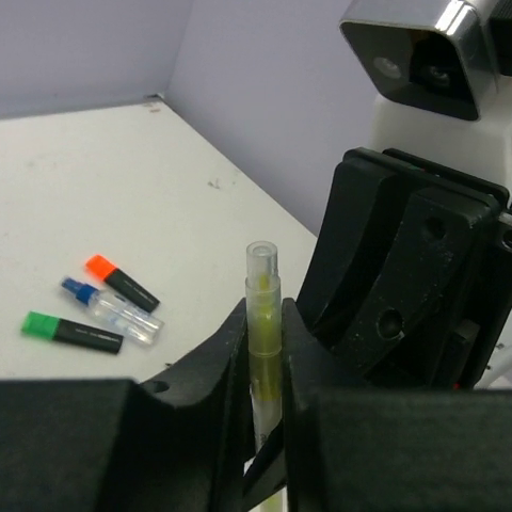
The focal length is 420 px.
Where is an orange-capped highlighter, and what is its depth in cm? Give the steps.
Pixel: (122, 280)
Opposite edges: (90, 260), (155, 308)
Size in the image = √((155 − 90)² + (308 − 260)²) = 81 px
Real size ≈ 10.6 cm
Depth = focal length × real size ÷ size in the image = 420 × 10.6 ÷ 81 = 55.0 cm
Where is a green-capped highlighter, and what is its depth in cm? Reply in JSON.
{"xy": [73, 332], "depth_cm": 46.1}
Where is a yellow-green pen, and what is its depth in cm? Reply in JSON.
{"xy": [261, 280], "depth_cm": 11.5}
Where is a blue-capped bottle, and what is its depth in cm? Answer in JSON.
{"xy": [111, 309], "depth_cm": 49.3}
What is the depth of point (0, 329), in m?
0.44
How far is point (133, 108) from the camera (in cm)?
84.4
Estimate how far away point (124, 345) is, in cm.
49.5
